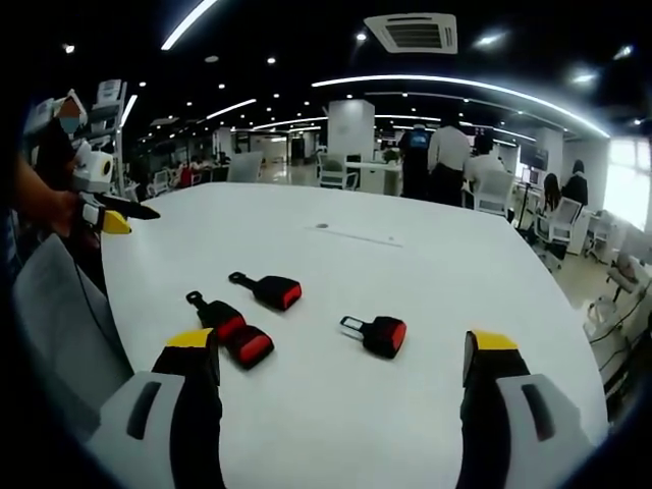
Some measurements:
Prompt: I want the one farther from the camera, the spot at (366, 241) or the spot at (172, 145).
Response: Looks like the spot at (172, 145).

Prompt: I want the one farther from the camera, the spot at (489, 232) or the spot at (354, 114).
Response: Looks like the spot at (354, 114).

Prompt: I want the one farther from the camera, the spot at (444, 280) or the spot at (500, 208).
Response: Looks like the spot at (500, 208).

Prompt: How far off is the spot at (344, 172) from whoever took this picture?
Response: Somewhere near 2.82 metres.

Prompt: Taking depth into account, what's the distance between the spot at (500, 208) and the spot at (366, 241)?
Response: Best guess: 2.58 metres.

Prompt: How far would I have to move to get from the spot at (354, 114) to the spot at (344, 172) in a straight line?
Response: Roughly 2.51 metres in a straight line.

